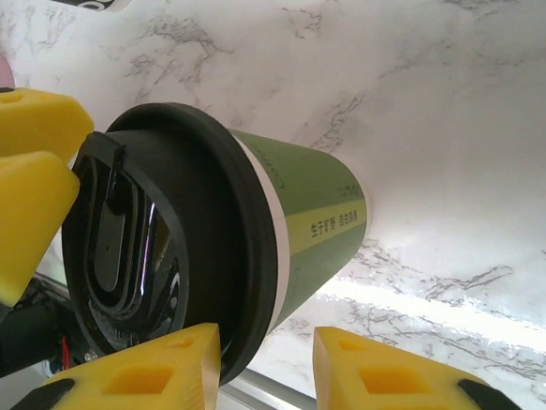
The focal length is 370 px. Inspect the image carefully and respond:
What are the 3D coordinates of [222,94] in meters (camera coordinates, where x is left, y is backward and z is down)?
(0.033, -0.239, -0.072)

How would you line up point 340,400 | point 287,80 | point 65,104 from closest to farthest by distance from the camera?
1. point 340,400
2. point 65,104
3. point 287,80

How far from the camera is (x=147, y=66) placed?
280 mm

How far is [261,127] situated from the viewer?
223 millimetres

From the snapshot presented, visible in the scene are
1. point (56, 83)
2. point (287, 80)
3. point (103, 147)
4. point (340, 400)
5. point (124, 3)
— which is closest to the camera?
point (340, 400)

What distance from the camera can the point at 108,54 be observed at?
0.31m

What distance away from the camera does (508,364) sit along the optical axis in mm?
161

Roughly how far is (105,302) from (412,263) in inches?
5.41

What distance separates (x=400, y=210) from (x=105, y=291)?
13.5 cm

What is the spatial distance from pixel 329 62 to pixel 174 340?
16.4 centimetres

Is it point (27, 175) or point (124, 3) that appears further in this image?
point (124, 3)

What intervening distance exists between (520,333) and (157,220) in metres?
0.16

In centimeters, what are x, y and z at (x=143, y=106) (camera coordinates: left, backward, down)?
(3.8, -10.7, -2.9)

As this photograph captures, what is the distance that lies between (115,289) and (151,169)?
4.3 cm

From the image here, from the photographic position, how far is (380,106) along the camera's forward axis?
0.18 m

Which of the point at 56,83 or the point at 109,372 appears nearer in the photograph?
the point at 109,372

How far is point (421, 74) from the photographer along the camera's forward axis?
6.65 inches

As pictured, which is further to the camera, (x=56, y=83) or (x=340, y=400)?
(x=56, y=83)

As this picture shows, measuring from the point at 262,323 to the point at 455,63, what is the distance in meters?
0.14

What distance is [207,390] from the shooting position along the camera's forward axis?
0.255 feet

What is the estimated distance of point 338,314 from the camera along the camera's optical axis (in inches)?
8.11

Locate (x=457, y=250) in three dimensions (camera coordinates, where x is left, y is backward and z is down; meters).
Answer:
(-0.083, -0.168, 0.021)

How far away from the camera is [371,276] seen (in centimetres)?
19.3
